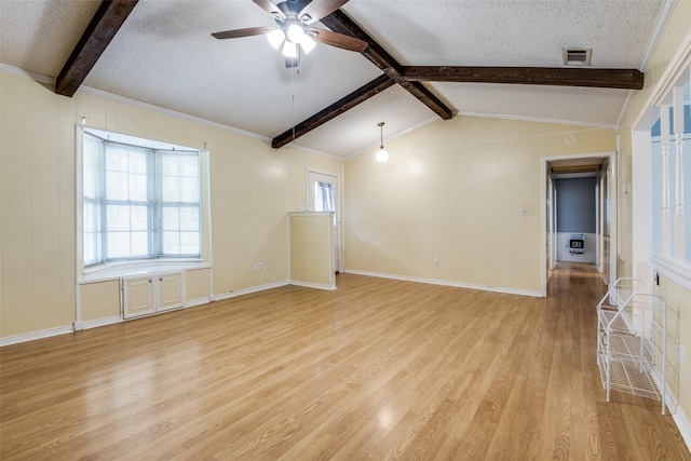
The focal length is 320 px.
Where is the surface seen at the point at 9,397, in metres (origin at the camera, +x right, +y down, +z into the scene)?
(-2.32, 1.15, 2.20)

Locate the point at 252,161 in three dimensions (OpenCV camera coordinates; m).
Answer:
(-1.58, -1.17, 5.41)

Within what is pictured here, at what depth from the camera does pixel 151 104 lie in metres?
4.10

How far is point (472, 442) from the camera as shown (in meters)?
1.74

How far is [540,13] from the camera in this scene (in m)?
2.46

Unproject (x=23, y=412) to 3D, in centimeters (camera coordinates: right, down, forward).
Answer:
(-205, 116, 203)

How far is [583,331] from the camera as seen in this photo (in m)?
3.42

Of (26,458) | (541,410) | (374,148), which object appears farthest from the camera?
(374,148)

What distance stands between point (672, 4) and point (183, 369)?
4.41 meters

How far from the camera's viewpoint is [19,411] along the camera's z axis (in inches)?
80.2

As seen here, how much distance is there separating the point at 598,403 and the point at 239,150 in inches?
205

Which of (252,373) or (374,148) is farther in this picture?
(374,148)

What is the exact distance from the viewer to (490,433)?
5.94ft

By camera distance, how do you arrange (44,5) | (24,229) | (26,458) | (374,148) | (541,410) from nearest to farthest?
1. (26,458)
2. (541,410)
3. (44,5)
4. (24,229)
5. (374,148)

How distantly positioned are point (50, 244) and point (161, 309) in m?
1.42

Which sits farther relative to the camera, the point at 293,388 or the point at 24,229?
the point at 24,229

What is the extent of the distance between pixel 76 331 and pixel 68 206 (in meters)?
1.38

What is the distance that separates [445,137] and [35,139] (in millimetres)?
5668

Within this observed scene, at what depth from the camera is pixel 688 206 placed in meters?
3.64

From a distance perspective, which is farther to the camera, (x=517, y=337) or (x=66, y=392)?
(x=517, y=337)

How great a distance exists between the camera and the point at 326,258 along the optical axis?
5.52 meters

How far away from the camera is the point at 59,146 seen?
3.44m

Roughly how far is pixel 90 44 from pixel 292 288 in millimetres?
4133
